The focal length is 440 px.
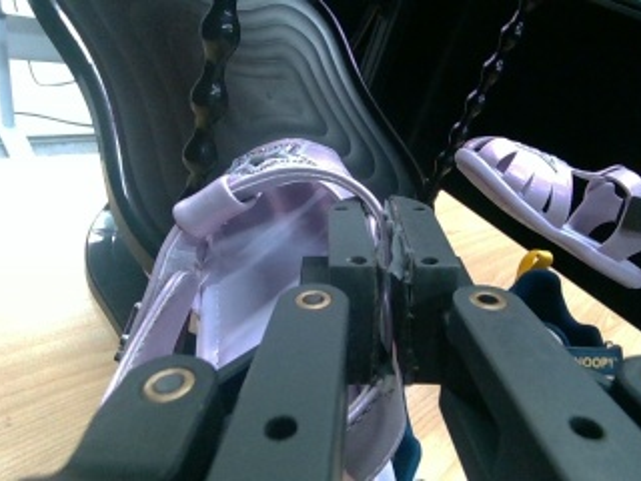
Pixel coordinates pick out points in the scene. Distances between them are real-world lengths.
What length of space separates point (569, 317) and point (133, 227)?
334 millimetres

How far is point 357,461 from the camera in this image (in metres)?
0.09

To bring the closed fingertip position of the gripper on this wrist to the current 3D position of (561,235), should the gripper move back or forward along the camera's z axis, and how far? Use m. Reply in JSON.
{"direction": "forward", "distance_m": 0.180}

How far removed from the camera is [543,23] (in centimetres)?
118.5

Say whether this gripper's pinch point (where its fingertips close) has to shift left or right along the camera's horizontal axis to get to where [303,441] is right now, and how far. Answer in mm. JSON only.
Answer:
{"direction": "left", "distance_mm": 19}

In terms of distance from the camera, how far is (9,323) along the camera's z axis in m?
0.31

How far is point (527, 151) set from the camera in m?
0.28

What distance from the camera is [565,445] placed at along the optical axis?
4.6 cm

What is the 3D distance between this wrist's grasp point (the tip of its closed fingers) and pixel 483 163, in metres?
0.20

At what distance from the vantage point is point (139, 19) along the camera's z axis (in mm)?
315

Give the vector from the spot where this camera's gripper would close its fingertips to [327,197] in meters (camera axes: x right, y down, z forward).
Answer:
(-0.014, -0.016, 0.034)

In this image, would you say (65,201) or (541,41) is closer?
(65,201)

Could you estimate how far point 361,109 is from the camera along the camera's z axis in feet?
1.40

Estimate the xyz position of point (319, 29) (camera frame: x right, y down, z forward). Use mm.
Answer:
(0, -217, 445)

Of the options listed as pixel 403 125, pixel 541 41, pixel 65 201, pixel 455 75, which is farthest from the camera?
pixel 403 125

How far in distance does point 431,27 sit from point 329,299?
157.0 cm

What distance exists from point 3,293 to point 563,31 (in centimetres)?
136.2

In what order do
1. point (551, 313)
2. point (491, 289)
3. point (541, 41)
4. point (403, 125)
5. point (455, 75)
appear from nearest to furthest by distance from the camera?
point (491, 289), point (551, 313), point (541, 41), point (455, 75), point (403, 125)

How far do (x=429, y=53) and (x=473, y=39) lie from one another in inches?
6.28

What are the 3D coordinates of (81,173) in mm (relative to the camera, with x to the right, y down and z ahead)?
(-247, -69, 464)

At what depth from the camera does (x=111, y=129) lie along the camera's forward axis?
26.1cm

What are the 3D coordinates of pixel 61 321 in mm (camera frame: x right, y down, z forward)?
(-183, 58, 319)

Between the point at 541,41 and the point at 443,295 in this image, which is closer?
the point at 443,295

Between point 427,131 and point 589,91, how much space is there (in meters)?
0.56

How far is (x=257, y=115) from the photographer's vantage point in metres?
0.34

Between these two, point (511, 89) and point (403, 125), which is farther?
point (403, 125)

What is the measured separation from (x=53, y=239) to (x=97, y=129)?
162 millimetres
